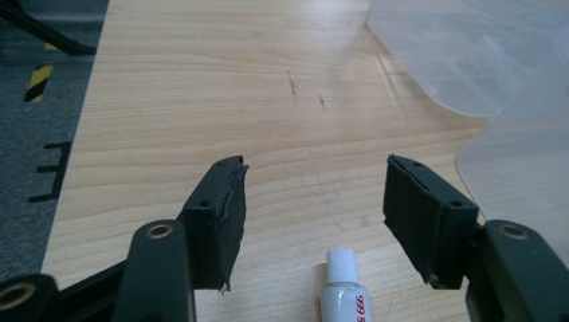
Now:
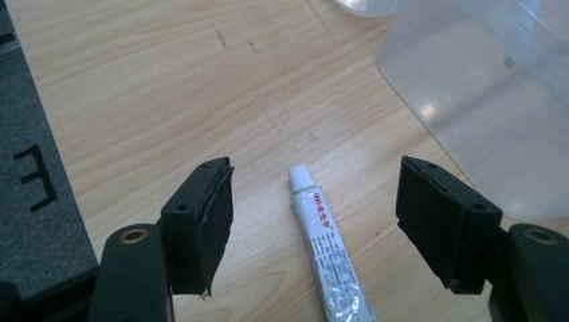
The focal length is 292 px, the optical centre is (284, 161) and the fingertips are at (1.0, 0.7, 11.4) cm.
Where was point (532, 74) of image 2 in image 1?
out of view
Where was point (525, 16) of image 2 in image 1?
out of view
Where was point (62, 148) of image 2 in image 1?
[81, 132]
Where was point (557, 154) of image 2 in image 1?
out of view
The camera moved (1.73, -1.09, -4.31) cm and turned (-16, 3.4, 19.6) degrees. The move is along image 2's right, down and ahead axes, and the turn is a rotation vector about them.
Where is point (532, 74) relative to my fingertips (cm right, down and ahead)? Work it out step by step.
Same point in image 1: out of view, so can't triangulate
Estimated depth ≈ 14.1 cm
Right of the camera = (x - centre x) · depth / focal length = (532 - 284) · 14.1 / 292 = 12.0 cm
Down from the camera = (y - centre y) · depth / focal length = (74 - 161) · 14.1 / 292 = -4.2 cm
Offset = (right, down, depth) - fingertips = (12.0, -4.2, 14.1) - (1.0, 0.7, 11.4) = (11.0, -4.9, 2.7) cm
Would closing now pinch that exact spot? no
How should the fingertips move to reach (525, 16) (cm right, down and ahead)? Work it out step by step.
Same point in image 1: out of view, so can't triangulate
Estimated depth ≈ 13.3 cm
Right of the camera = (x - centre x) · depth / focal length = (525 - 284) · 13.3 / 292 = 11.0 cm
Down from the camera = (y - centre y) · depth / focal length = (16 - 161) · 13.3 / 292 = -6.6 cm
Offset = (right, down, depth) - fingertips = (11.0, -6.6, 13.3) - (1.0, 0.7, 11.4) = (10.0, -7.3, 1.9) cm
Would closing now pinch that exact spot? no
